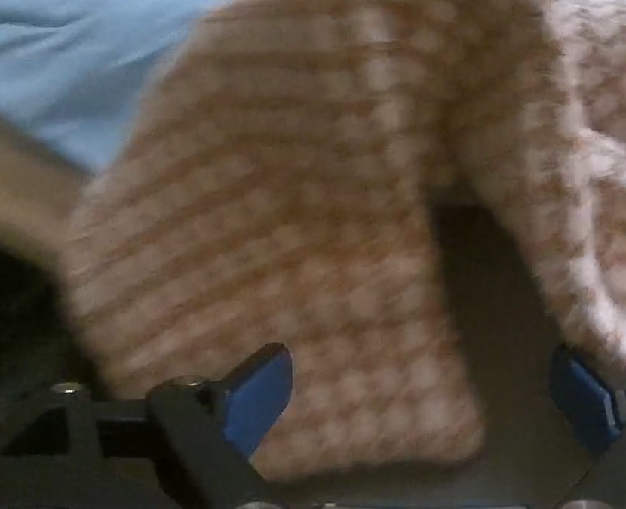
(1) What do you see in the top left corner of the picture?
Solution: Light blue cloth
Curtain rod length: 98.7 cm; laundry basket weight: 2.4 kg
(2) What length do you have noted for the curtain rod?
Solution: The curtain rod is noted as 98.7 cm long.
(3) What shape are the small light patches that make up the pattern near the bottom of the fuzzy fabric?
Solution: Roughly square
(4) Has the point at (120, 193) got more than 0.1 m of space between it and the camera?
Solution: Yes
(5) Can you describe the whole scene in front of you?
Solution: A soft, fuzzy brown and pale pink fabric item with a checked pattern hangs or lies across most of the view, with a lighter fluffy edge on the right. Light blue cloth is behind it at the upper left, and your dark gripper with blue pads is at the bottom. The picture is somewhat blurry.
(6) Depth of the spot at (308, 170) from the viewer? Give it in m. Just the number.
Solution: 0.160
